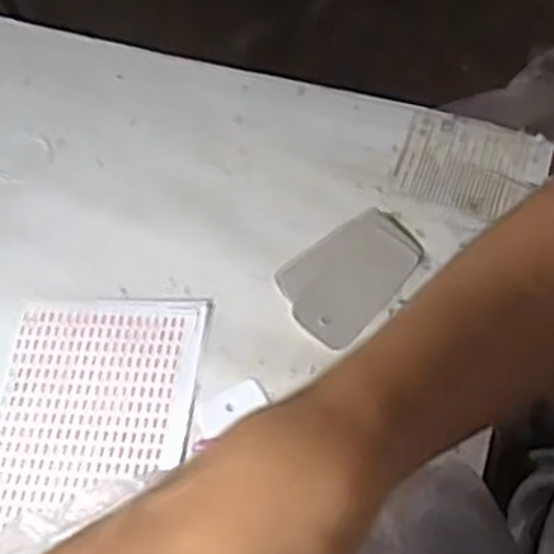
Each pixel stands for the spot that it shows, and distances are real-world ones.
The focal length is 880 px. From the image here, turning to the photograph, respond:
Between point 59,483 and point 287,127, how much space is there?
0.342m

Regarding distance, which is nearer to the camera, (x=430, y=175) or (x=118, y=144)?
(x=430, y=175)

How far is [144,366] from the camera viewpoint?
2.284 ft

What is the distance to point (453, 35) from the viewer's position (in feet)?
5.957

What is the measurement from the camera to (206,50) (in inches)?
88.42

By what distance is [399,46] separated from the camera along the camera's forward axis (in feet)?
6.156

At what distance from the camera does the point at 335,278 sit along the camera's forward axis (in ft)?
2.291

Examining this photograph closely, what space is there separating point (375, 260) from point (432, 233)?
0.172ft

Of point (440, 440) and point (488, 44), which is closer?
point (440, 440)

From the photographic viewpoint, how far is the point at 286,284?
710mm

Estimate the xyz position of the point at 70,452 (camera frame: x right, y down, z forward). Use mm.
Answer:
(-148, 124, 679)

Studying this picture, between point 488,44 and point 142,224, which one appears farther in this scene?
point 488,44

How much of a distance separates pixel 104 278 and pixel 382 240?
0.228 meters

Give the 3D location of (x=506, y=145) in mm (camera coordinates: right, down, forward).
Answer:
(197, -113, 731)

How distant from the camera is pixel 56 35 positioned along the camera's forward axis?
2.848ft

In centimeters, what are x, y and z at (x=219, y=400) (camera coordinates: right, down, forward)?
(-4.0, 8.9, 67.2)

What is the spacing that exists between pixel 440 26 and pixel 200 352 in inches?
52.36

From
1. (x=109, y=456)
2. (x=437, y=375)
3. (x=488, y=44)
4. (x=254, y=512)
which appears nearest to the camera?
(x=254, y=512)

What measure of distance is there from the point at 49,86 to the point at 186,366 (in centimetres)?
32.3

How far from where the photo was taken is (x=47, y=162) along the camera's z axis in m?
0.804

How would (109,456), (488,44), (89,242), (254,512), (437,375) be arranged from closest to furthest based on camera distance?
(254,512) < (437,375) < (109,456) < (89,242) < (488,44)

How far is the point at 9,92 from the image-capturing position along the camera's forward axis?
85.3 centimetres

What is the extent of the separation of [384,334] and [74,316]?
1.545 feet
